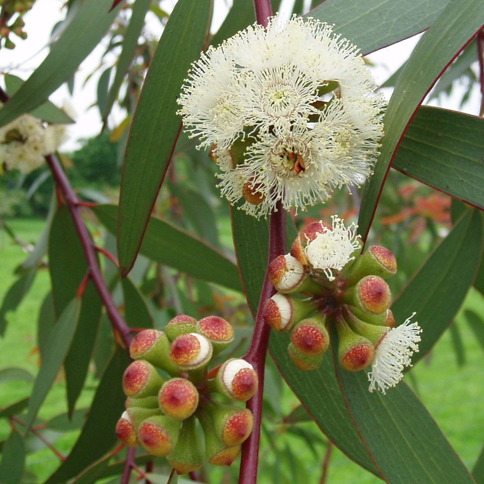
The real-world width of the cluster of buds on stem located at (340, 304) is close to 3 cm.
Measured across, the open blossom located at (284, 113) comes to 4 cm.
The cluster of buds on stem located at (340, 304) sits 14 cm from the camera.
